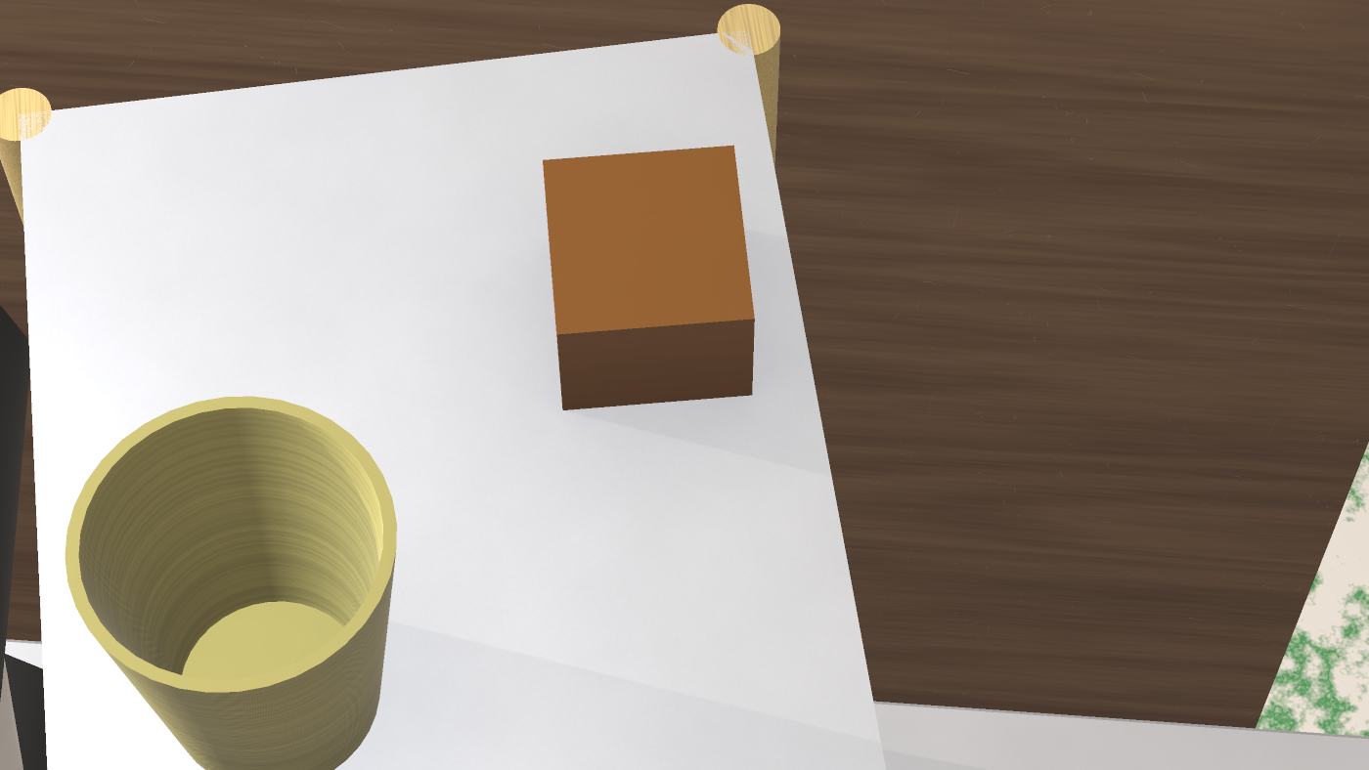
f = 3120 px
The cup at x=242, y=579 and the spot at pixel x=41, y=741: which of them is farther from the lens?
=> The spot at pixel x=41, y=741.
Find the distance between the cup at x=242, y=579 and the block at x=649, y=278. Answer in millimetres.
=> 124 mm.
Given the block at x=649, y=278 and the spot at pixel x=1099, y=249, return the one closer to the camera.
=> The block at x=649, y=278.
For this image, determine the depth of the spot at pixel x=42, y=723. Answer in millimetres.
=> 1123 mm.
the depth at the spot at pixel x=1284, y=20 (millimetres)?
=> 1279 mm.
Compute the depth difference, the spot at pixel x=973, y=344 minus the spot at pixel x=36, y=655. Answer in millimetres.
=> 226 mm.
How far does the spot at pixel x=691, y=187 lie from the point of view of this shot (millimetres)?
=> 780 mm.
